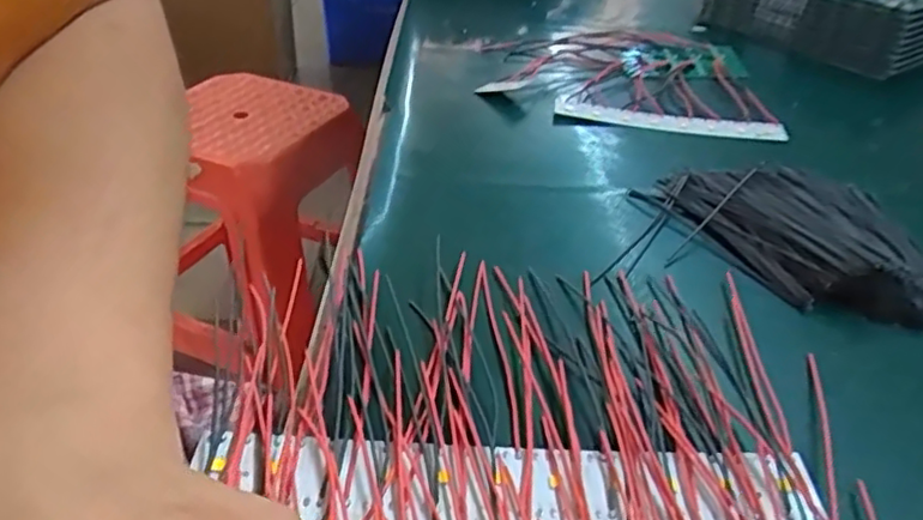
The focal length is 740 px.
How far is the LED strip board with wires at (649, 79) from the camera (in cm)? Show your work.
Edge pixels: (487, 84), (781, 122)
Actual span ≈ 22.6 cm
Span in the image = sqrt((781 - 487)^2 + (122 - 84)^2) = 296 px
Distance = focal length * actual span / span in the image = 740 * 22.6 / 296 = 56.5 cm
